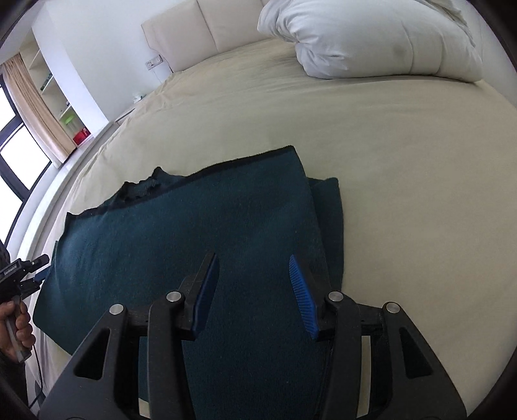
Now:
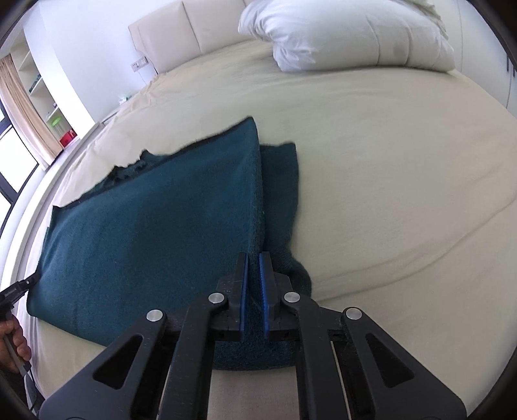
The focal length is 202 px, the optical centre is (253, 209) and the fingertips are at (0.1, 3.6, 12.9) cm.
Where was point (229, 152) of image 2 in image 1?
[265, 183]
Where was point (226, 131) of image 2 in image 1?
[259, 157]
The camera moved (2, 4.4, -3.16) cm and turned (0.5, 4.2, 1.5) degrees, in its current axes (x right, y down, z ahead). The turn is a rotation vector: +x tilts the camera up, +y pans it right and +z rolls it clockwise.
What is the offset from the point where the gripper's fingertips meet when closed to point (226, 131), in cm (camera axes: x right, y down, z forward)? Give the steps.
Match in image 1: (259, 157)
Lens distortion: too large to triangulate
Depth by eye ~ 25.5 cm
Right of the camera ~ -3.7 cm
Down from the camera ~ -10.3 cm
From the fingertips = (right, down, depth) - fingertips = (-3.7, -10.3, 25.5) - (0.1, 3.6, 12.9) = (-3.8, -13.9, 12.6) cm
Between the fingers? no
